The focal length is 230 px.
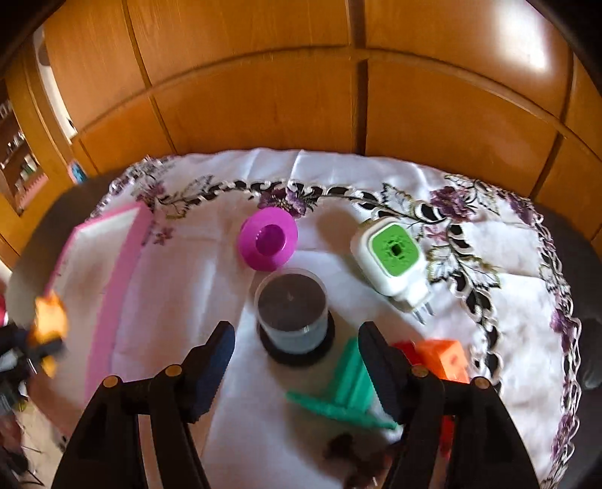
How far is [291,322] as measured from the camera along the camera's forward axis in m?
0.12

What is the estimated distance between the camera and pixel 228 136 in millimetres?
376

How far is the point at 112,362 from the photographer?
163 mm

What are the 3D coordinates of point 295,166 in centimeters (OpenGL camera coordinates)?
(0.0, 13.1, -29.6)

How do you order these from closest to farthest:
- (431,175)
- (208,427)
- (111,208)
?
(208,427)
(431,175)
(111,208)

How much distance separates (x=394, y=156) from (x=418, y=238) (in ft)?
0.66

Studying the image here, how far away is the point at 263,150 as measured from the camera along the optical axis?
0.34 metres

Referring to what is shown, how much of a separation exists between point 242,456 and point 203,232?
0.23 metres

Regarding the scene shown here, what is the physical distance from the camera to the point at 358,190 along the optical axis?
26.0cm

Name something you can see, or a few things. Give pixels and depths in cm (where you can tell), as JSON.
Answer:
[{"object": "embroidered white cloth", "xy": [489, 286], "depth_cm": 17.4}, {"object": "black chair", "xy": [591, 301]}, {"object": "dark spiky brush", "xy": [366, 464]}, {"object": "pink-rimmed tray", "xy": [113, 271], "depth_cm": 18.8}, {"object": "orange block", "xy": [446, 357], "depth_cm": 11.7}]

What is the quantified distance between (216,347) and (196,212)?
0.22 meters

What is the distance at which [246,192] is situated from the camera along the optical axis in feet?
0.91

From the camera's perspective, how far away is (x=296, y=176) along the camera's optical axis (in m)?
0.28

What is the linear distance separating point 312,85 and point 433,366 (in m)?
0.37

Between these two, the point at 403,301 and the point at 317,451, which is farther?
the point at 403,301

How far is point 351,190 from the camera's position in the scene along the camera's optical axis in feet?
0.86

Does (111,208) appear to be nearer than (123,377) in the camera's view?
No

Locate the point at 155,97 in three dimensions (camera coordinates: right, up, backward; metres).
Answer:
(-0.278, 0.327, -0.306)
